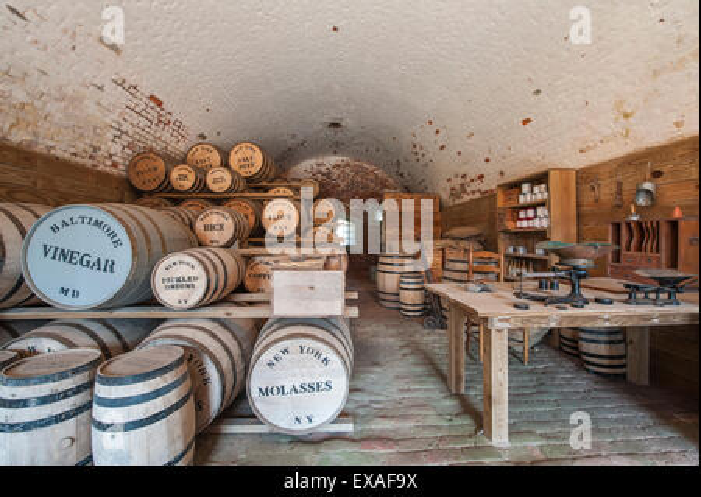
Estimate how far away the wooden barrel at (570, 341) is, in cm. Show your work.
Endpoints: (571, 328), (573, 357)
Real span ≈ 28.6 cm
Span in the image = sqrt((573 - 571)^2 + (357 - 328)^2) = 29 px
Focal length ≈ 280 px
Depth = focal length * real span / span in the image = 280 * 28.6 / 29 = 276.1 cm
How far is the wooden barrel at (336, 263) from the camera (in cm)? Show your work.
Endpoints: (324, 263), (348, 263)
Real span ≈ 29.0 cm
Span in the image = 348 - 324 = 24 px
Depth = focal length * real span / span in the image = 280 * 29.0 / 24 = 338.3 cm
